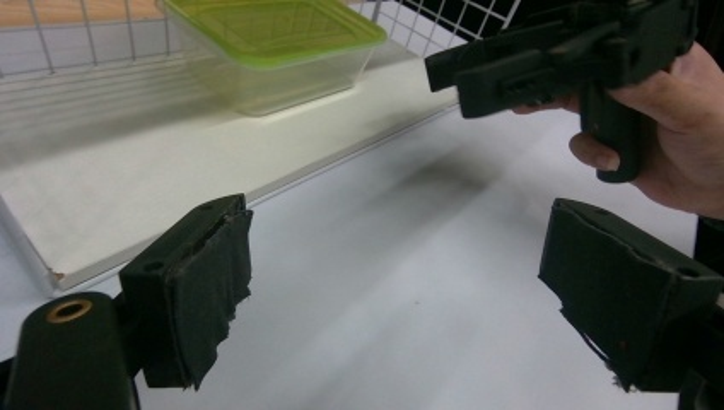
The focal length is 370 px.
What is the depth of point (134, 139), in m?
0.219
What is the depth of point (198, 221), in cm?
8.3
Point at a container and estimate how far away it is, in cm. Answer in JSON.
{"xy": [277, 53], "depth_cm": 23.5}
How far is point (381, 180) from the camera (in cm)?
27.8
